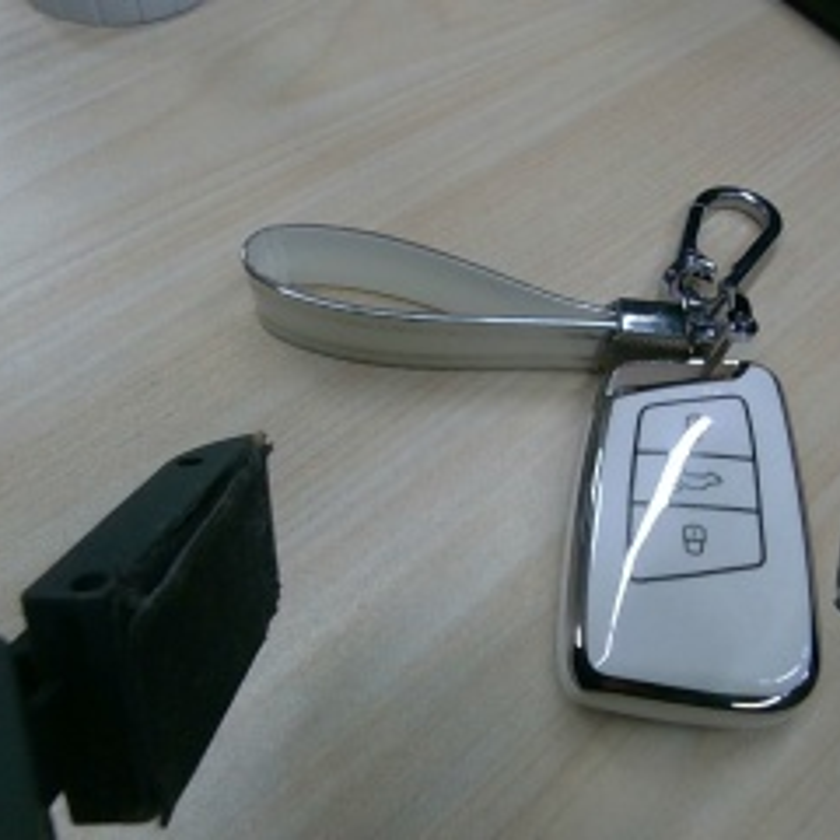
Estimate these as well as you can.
The longest side of the white key fob at 687,596 is approximately six centimetres.
For the white key fob at 687,596, the width is four centimetres.
The range from the camera to the white key fob at 687,596 is twelve centimetres.
